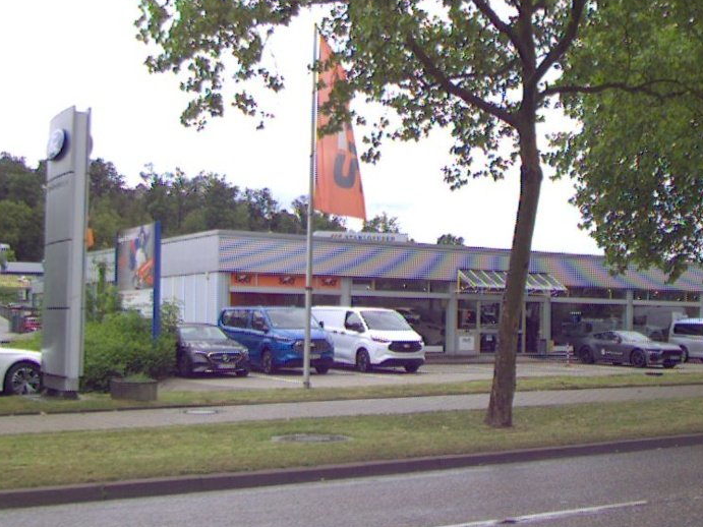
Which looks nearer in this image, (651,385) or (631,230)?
(651,385)

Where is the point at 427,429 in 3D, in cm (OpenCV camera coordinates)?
(100, 209, 1298)

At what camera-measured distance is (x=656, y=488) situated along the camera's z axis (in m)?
8.99

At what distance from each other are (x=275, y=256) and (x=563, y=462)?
24.5 m

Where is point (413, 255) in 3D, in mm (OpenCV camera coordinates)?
(2387, -250, 38465)

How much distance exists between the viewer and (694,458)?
11.1m

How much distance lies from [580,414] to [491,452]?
11.8ft

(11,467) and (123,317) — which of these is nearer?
(11,467)

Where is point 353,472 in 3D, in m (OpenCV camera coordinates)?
(0.03, 2.16, 10.69)

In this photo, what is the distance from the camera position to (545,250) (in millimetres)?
42118

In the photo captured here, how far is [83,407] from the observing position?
15123 mm

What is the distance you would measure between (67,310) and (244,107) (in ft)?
14.2

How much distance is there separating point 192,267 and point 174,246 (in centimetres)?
148

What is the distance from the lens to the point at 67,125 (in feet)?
54.0

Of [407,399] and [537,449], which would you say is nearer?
[537,449]

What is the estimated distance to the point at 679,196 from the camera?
27.7m

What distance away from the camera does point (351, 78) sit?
15413mm

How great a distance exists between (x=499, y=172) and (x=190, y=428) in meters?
8.00

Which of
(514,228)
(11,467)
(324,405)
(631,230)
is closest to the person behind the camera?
(11,467)

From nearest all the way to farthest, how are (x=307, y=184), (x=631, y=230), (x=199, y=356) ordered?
(x=307, y=184) → (x=199, y=356) → (x=631, y=230)

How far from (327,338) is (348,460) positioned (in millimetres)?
18275

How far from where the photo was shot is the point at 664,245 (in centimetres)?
3301

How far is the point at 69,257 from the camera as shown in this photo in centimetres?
1648
